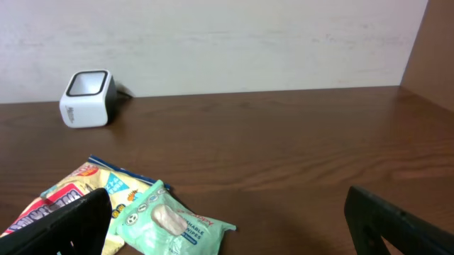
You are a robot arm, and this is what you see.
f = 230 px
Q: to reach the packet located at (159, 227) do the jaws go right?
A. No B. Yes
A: A
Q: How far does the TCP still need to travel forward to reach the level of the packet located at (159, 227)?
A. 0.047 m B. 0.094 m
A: B
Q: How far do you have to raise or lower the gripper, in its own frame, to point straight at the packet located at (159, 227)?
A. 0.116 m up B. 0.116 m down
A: B
